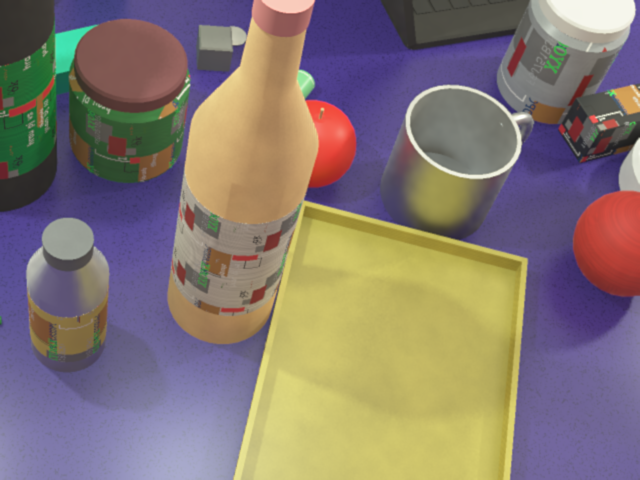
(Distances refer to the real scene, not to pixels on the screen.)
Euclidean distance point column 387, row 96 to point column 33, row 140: 31.7 cm
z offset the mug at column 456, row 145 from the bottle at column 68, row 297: 22.6 cm
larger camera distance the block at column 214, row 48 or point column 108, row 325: the block at column 214, row 48
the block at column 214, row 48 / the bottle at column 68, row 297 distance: 30.4 cm
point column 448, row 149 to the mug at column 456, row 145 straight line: 0.9 cm
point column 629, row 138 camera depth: 93.3 cm
